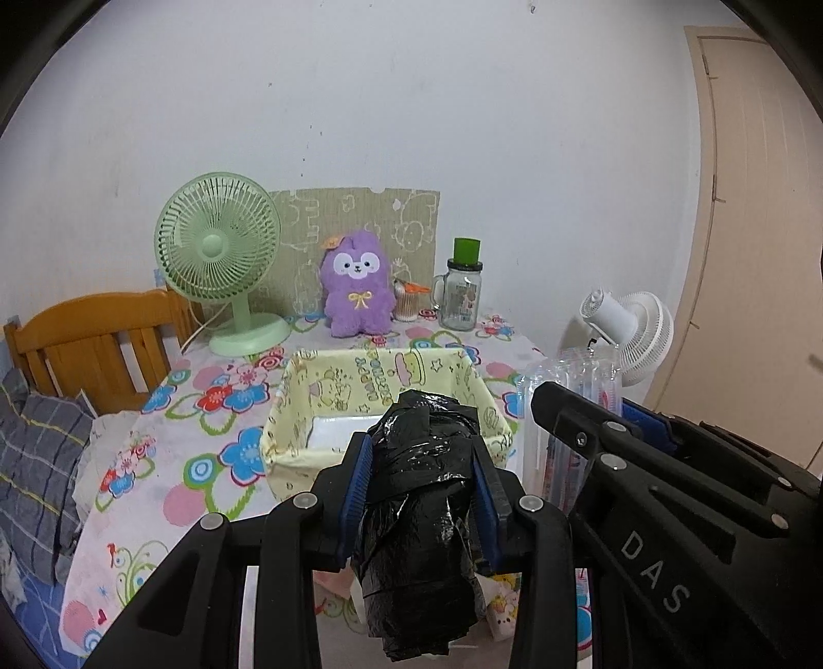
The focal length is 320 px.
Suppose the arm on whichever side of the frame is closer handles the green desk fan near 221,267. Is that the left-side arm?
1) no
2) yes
2

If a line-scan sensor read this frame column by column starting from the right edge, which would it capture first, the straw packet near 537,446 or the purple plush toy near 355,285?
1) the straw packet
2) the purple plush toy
1

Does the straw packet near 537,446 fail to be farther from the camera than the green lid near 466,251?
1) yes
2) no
1

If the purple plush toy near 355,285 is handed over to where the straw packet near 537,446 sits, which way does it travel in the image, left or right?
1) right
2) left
1

